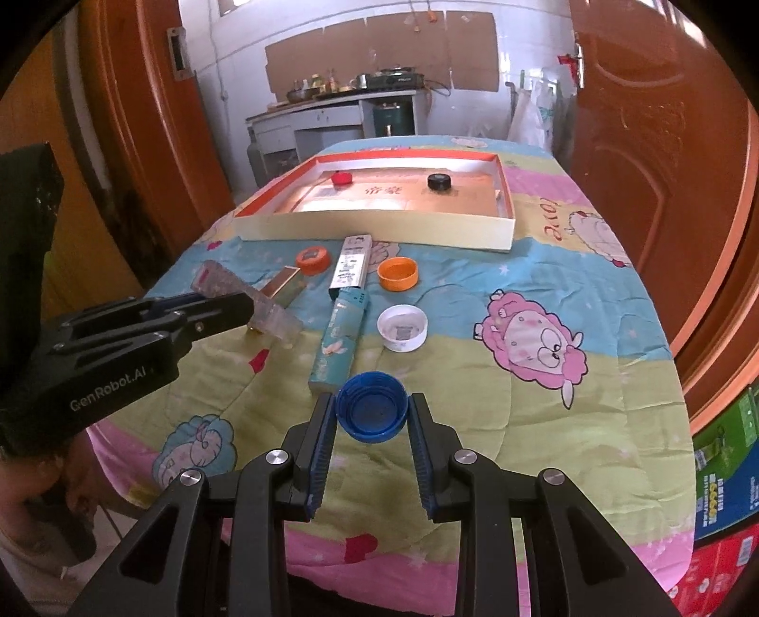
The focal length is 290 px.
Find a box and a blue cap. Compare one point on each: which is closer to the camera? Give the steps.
Box: at (285, 286), depth ≈ 22.0 cm
Blue cap: at (372, 412), depth ≈ 11.9 cm
Depths: 11.9 < 22.0
Closer: blue cap
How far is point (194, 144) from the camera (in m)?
0.30
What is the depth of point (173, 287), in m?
0.28
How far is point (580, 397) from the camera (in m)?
0.14
